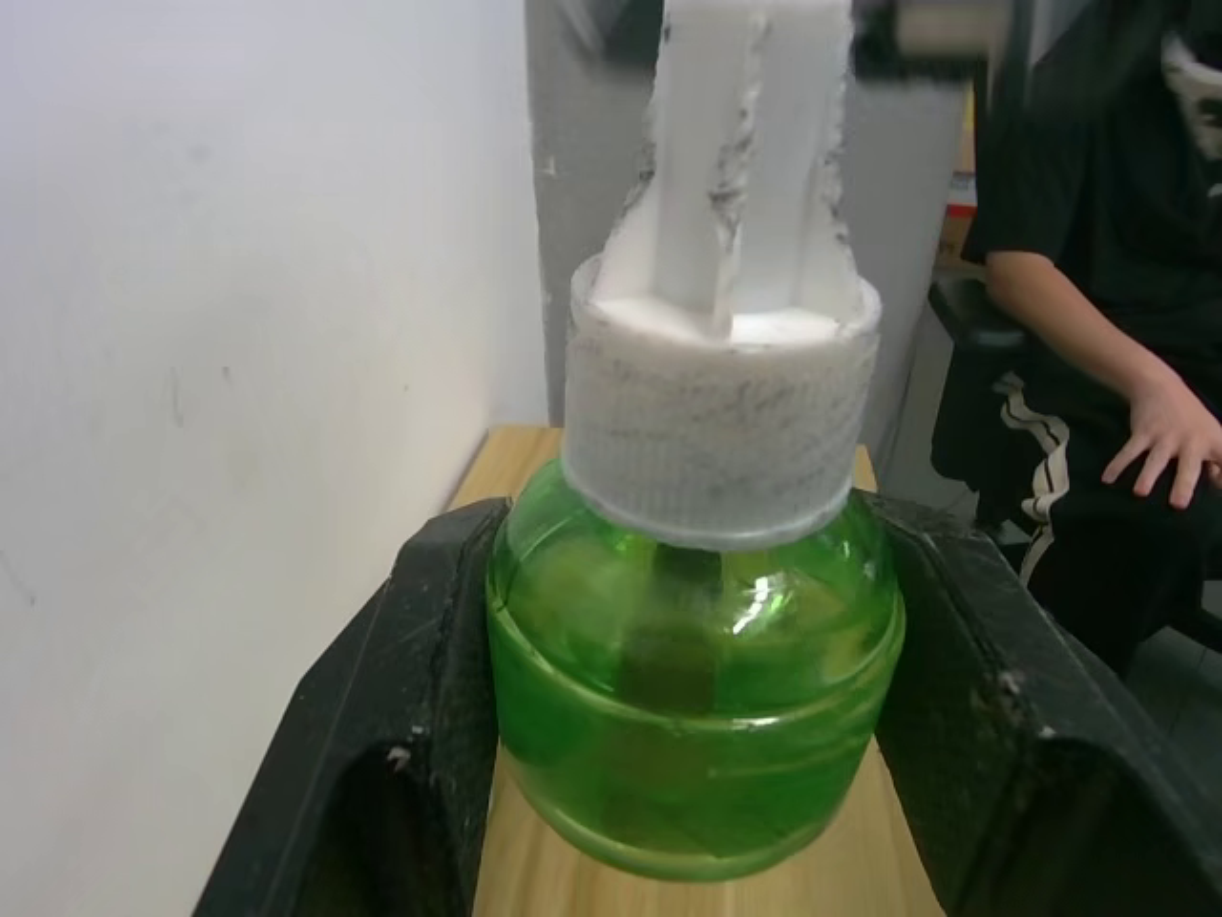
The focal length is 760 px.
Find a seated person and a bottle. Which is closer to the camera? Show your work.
Seated person: at (1108, 365), depth ≈ 87.4 cm
Bottle: at (697, 669), depth ≈ 6.4 cm
Compare the depths: 6.4 < 87.4
Closer to the camera: bottle
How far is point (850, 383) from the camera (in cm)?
6.0
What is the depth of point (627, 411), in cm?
6.0
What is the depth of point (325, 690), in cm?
6.2
